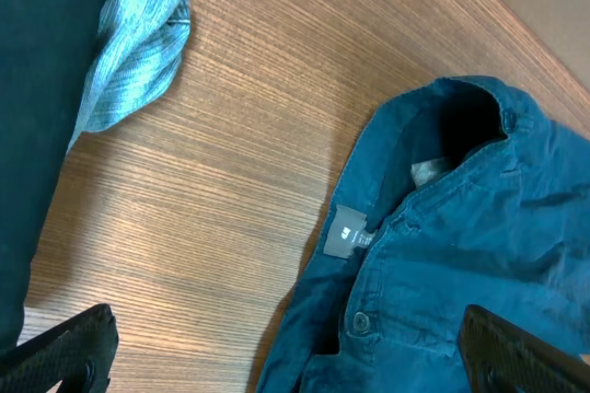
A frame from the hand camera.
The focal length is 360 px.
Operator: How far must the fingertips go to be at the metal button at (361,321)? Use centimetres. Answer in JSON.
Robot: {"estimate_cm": 22.1}
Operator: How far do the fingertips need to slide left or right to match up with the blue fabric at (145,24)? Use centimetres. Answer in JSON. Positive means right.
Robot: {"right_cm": -7.2}
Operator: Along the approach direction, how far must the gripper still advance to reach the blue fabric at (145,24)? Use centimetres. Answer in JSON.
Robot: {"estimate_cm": 12.4}
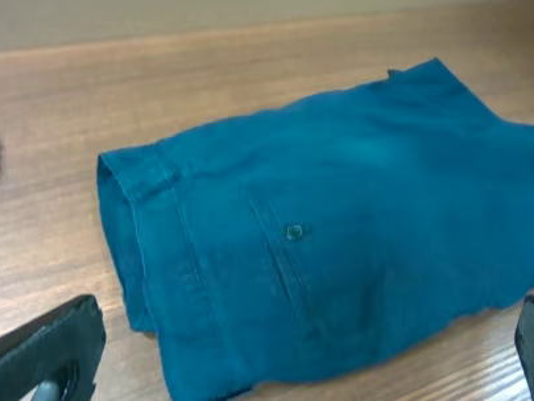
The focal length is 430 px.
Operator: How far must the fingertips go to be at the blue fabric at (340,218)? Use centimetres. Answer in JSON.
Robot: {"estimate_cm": 24.2}
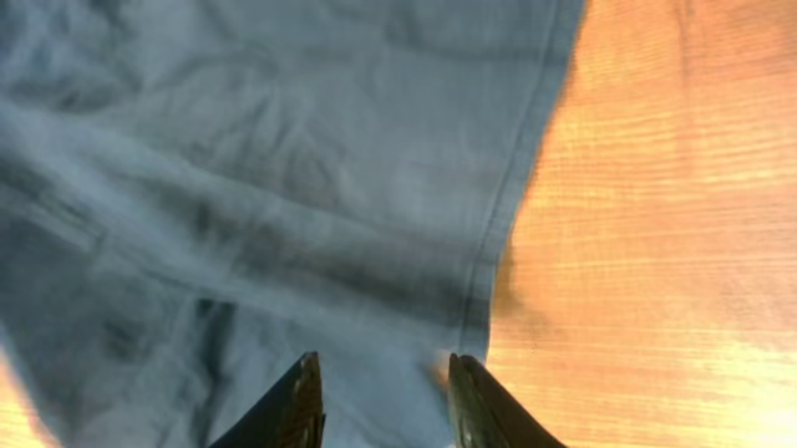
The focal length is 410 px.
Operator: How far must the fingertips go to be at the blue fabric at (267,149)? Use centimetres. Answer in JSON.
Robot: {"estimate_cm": 19.1}
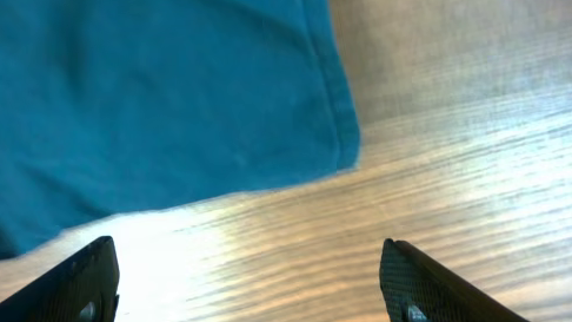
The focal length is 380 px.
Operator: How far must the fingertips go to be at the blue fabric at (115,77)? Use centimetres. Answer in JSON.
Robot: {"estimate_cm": 13.0}
